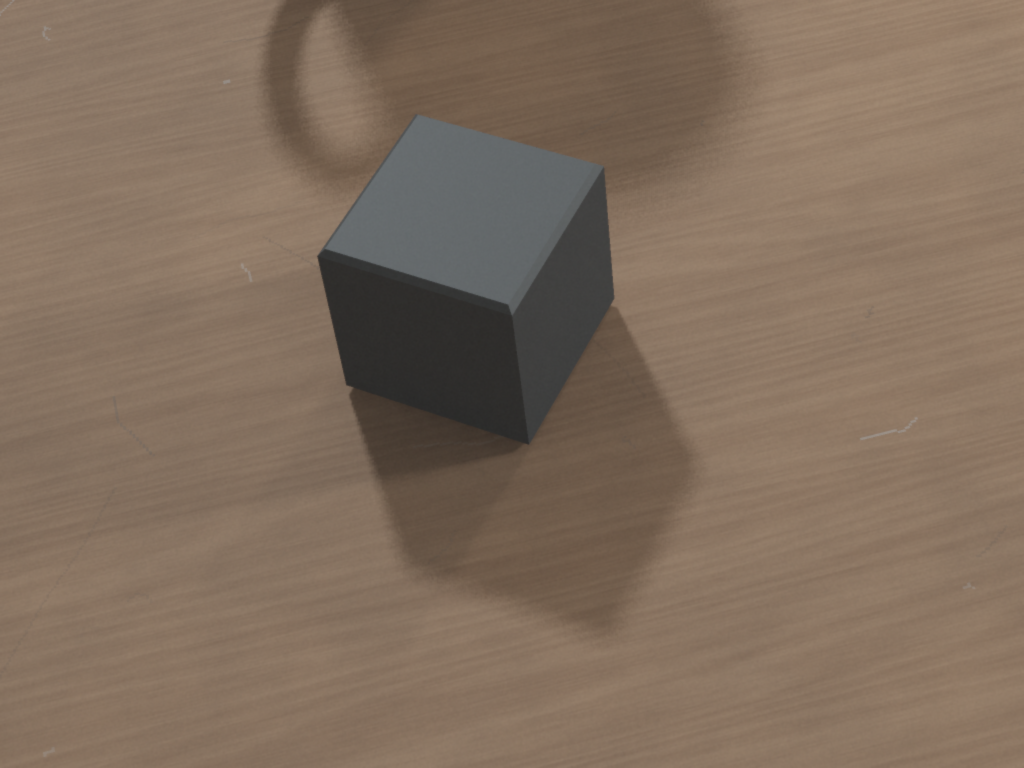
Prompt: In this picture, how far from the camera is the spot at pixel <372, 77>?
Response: 0.604 m

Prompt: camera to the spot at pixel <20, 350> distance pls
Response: 0.553 m

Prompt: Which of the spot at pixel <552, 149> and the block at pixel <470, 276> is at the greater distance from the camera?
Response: The spot at pixel <552, 149>

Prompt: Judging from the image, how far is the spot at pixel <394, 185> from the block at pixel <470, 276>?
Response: 0.034 m

